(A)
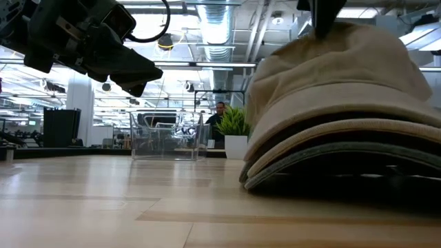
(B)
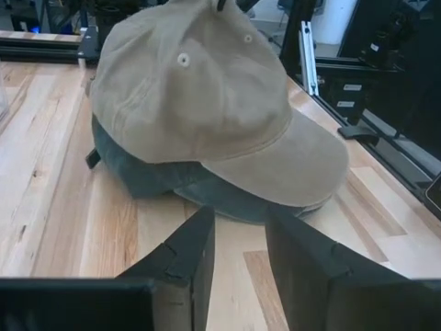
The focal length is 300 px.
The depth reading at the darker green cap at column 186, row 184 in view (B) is 27.0 cm.
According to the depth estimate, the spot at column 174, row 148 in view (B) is 23.4 cm from the camera.
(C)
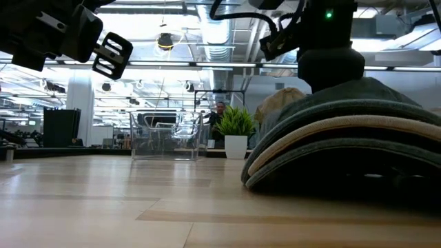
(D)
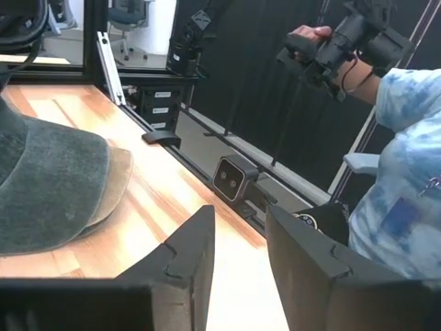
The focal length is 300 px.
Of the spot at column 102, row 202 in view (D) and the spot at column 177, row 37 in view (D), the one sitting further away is the spot at column 177, row 37 in view (D).
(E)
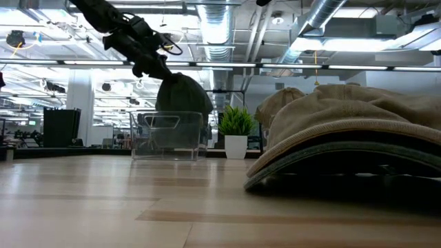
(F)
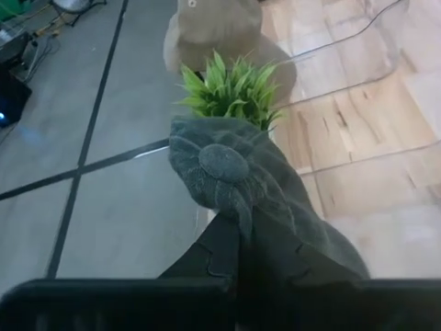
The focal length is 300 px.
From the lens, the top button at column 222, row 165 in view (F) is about 10.5 cm away.
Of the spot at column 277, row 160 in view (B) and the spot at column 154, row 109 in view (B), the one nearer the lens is the spot at column 154, row 109 in view (B).
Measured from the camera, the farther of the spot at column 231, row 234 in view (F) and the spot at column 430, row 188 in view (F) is the spot at column 430, row 188 in view (F).
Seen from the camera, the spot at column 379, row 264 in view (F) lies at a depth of 27.8 cm.
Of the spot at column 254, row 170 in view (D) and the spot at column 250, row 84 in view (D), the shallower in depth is the spot at column 254, row 170 in view (D).
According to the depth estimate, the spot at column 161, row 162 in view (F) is 179.5 cm from the camera.
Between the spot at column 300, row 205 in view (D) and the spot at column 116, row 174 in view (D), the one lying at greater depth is the spot at column 300, row 205 in view (D).
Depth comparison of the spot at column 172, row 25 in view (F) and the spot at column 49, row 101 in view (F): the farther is the spot at column 49, row 101 in view (F).
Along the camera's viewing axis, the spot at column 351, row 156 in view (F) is 34.9 cm out.
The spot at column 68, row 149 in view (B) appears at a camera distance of 34.1 cm.
